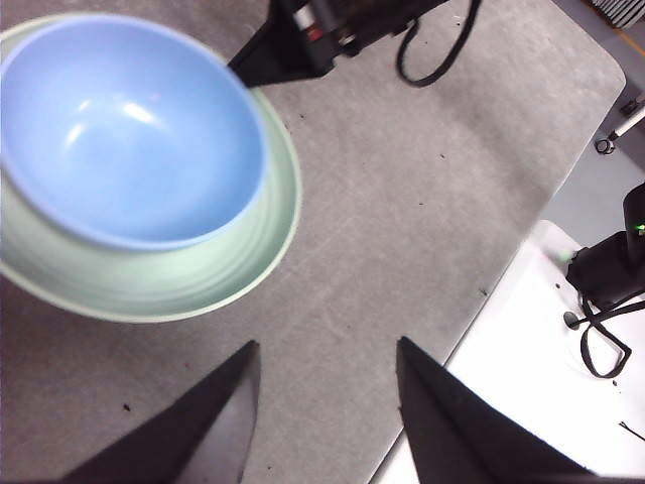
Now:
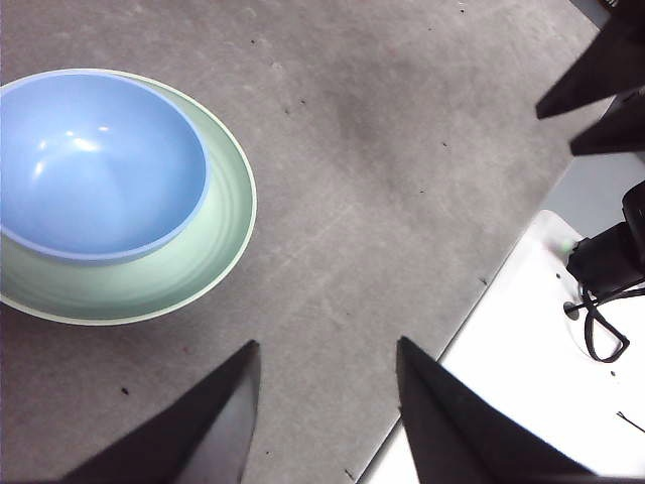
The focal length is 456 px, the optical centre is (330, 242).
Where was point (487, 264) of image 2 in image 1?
[487, 275]
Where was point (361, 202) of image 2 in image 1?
[360, 214]
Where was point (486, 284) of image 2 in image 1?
[486, 295]
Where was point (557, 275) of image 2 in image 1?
[557, 285]
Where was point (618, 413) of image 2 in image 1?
[620, 423]
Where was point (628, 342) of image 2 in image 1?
[630, 350]
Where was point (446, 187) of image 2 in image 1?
[445, 198]
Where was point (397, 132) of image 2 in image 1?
[395, 145]
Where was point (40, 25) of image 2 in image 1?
hidden
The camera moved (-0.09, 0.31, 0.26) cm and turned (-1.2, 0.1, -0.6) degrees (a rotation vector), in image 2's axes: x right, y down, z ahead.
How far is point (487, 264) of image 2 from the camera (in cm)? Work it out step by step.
Match in image 1: (487, 275)
Lens distortion: small
With the camera's turn undone = (487, 275) rotated by (1.2, -0.1, 0.6) degrees = (486, 267)
Shift in y = 267 - 264 = 3 px, too small to triangulate
Depth ≈ 45.5 cm
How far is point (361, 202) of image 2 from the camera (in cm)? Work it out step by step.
Match in image 1: (360, 214)
Lens distortion: small
With the camera's turn undone = (360, 214) rotated by (1.2, -0.1, 0.6) degrees = (360, 205)
Shift in y = 205 - 202 = 3 px, too small to triangulate
Depth ≈ 42.6 cm
